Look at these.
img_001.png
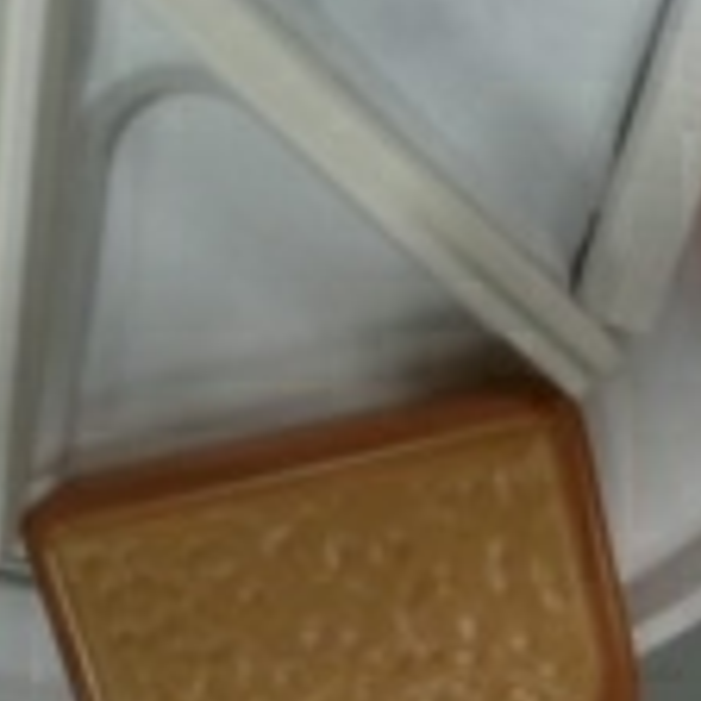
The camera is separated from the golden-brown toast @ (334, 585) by 136 mm.
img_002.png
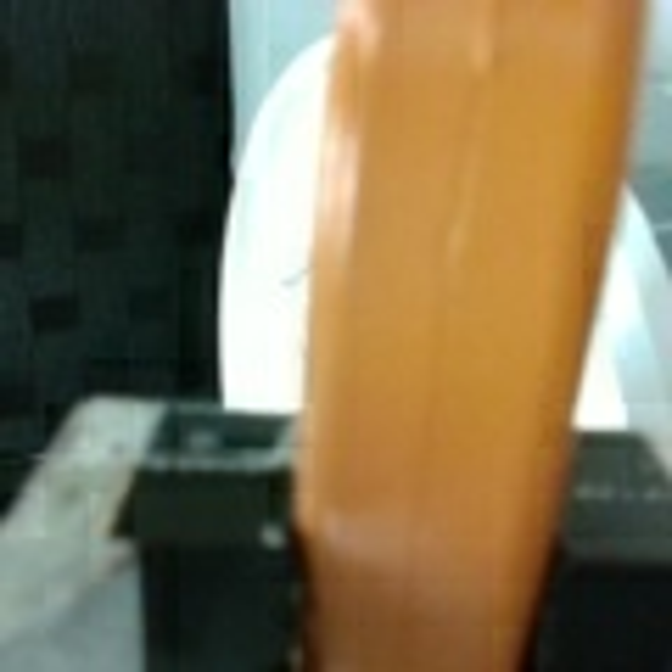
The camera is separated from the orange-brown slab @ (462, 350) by 46 mm.
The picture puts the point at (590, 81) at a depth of 41 mm.
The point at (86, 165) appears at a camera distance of 638 mm.
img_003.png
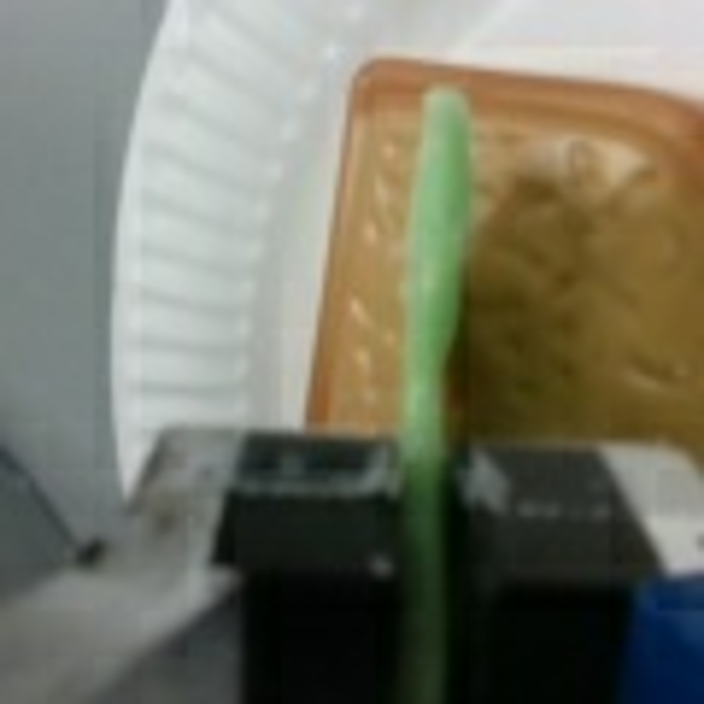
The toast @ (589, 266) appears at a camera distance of 108 mm.
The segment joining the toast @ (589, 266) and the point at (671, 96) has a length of 21 mm.
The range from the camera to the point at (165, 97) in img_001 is 129 mm.
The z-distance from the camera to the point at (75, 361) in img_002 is 699 mm.
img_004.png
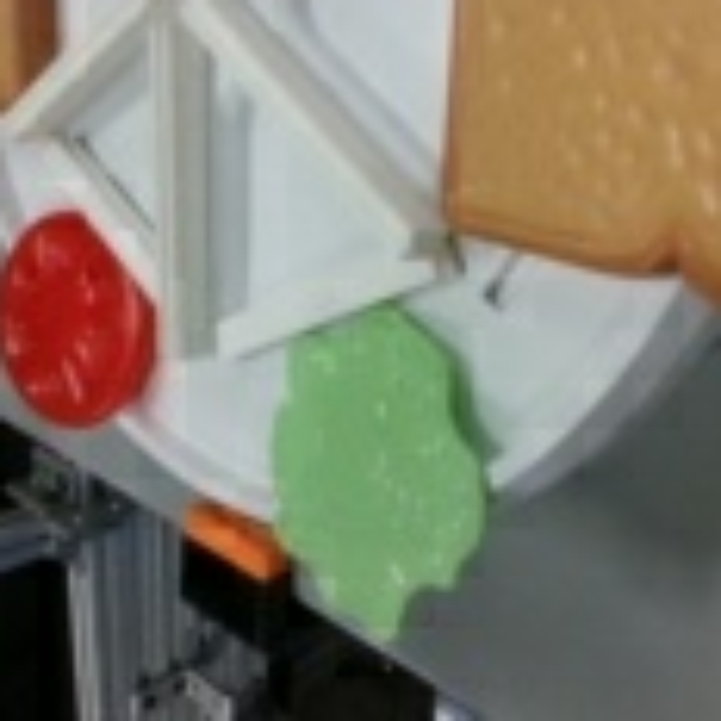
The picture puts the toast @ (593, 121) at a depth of 146 mm.
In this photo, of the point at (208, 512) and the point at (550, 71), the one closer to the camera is the point at (550, 71).
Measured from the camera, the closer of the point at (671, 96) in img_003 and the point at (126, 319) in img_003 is the point at (671, 96) in img_003.
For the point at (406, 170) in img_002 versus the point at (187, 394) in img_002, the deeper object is the point at (187, 394) in img_002.
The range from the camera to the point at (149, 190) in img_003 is 162 mm.
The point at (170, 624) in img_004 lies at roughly 663 mm from the camera.
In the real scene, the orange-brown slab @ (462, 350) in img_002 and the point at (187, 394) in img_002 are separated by 723 mm, point to point.
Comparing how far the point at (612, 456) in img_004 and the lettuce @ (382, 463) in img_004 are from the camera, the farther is the point at (612, 456) in img_004.
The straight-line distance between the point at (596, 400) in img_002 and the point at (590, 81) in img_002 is 146 mm.
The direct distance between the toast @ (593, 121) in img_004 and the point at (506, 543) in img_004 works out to 200 mm.
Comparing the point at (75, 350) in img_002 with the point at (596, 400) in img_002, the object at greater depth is the point at (75, 350) in img_002.
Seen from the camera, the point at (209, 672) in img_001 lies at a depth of 140 mm.
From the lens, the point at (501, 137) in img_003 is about 114 mm away.
